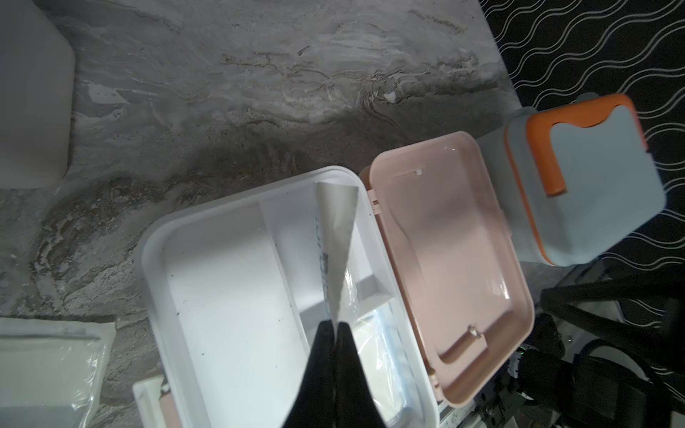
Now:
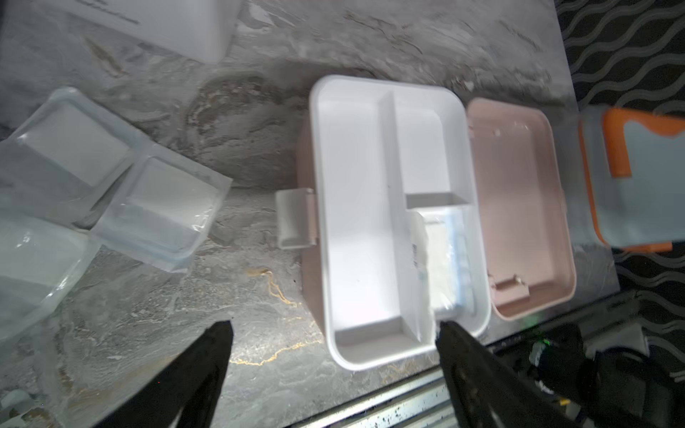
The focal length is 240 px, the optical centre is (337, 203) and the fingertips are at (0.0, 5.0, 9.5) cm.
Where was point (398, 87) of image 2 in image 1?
[264, 194]
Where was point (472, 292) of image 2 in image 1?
[417, 392]
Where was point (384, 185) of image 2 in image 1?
[286, 305]
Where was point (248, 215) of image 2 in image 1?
[151, 354]
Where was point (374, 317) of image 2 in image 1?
out of view
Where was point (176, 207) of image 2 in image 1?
[45, 390]
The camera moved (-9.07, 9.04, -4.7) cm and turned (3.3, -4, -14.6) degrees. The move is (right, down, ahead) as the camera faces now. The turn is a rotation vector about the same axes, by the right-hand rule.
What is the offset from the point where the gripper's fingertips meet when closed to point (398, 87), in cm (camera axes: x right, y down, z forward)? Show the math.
Match in image 1: (264, 194)
Lens distortion: small
Without the rotation = (264, 194) rotated by (-3.3, 4, 14.6) degrees = (285, 192)
Disparity in x = 285 - 398 = -113 px
Pixels from centre = 285 - 337 = -52 px
Depth = (focal length · move right - pixels from centre · move ahead) / disparity = (240 · (-9.07) - (-52) · (-4.7)) / (-113) = (-2176.8 - 244.4) / (-113) = -2421.2 / (-113) = 21.4 cm
Right of the camera ≈ 5.5 cm
Down from the camera ≈ -9.6 cm
Offset = (right, down, depth) - fingertips = (5.5, -9.6, 21.4) - (0.0, 5.0, 9.5) = (5.5, -14.6, 11.9) cm
Between the fingers? no
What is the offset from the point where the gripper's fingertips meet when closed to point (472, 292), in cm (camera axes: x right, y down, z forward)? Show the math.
Match in image 1: (417, 392)
Lens distortion: small
Without the rotation = (417, 392) rotated by (-3.3, 4, 14.6) degrees = (384, 437)
Disparity in y = 437 - 292 = 145 px
Pixels from centre = 437 - 203 = 234 px
Depth = (focal length · move down - pixels from centre · move ahead) / disparity = (240 · 9.04 - 234 · (-4.7)) / 145 = (2169.6 - (-1099.8)) / 145 = 3269.4 / 145 = 22.5 cm
Right of the camera ≈ 12.7 cm
Down from the camera ≈ 7.9 cm
Offset = (right, down, depth) - fingertips = (12.7, 7.9, 22.5) - (0.0, 5.0, 9.5) = (12.7, 2.9, 13.0) cm
Between the fingers? no
